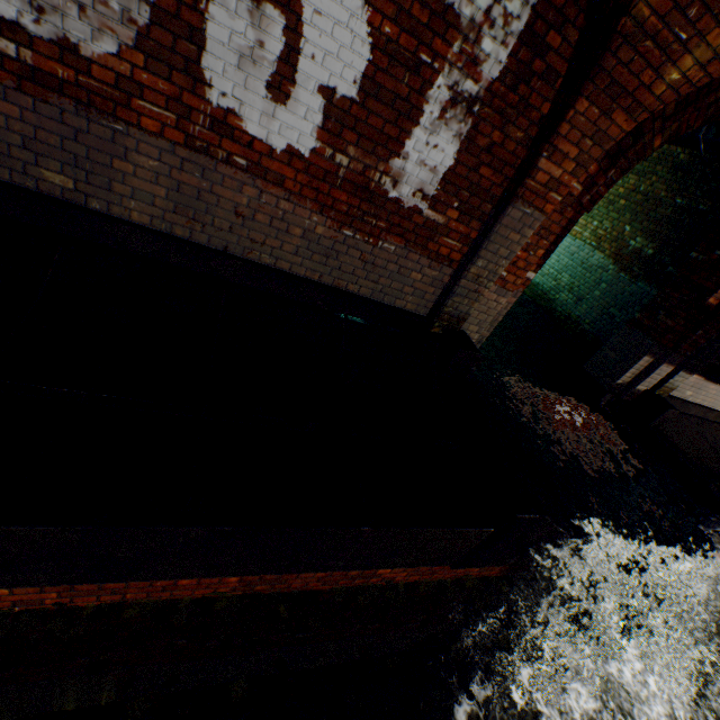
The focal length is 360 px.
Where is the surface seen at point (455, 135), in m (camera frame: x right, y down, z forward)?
(0.85, -2.00, 3.20)

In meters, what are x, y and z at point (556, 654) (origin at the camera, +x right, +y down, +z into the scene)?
(4.16, 6.24, 7.64)

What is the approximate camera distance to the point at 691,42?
8.69 feet

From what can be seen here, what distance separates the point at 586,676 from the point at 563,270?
9.00 m

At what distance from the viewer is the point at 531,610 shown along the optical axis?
20.3ft

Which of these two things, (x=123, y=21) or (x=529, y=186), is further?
(x=529, y=186)

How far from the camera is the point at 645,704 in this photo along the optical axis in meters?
8.12

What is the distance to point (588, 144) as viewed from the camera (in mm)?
3236

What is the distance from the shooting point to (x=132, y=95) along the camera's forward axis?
257cm

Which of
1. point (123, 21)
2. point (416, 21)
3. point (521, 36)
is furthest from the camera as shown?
point (521, 36)

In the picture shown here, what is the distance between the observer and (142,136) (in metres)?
2.74

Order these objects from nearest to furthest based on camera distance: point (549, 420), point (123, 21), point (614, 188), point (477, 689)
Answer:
point (123, 21), point (549, 420), point (477, 689), point (614, 188)

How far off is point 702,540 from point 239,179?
24.6 ft

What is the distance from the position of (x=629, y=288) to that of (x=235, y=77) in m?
7.75

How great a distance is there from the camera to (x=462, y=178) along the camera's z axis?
346cm

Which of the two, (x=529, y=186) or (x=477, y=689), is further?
(x=477, y=689)

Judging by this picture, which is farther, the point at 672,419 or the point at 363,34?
the point at 672,419

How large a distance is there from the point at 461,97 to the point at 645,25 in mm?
1274

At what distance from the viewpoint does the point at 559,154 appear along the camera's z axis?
3262 millimetres

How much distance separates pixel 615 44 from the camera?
2.66m

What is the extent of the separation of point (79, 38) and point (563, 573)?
23.5 feet

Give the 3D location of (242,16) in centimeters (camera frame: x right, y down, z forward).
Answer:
(-80, -233, 244)

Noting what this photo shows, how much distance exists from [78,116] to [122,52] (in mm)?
554
